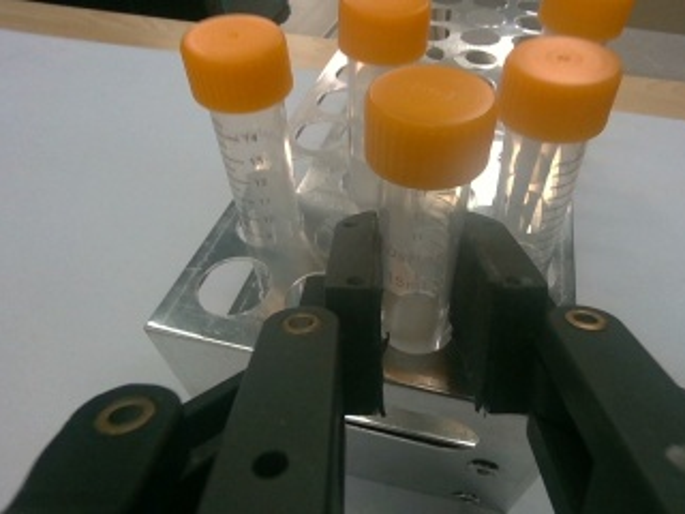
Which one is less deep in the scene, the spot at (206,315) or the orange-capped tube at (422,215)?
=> orange-capped tube at (422,215)
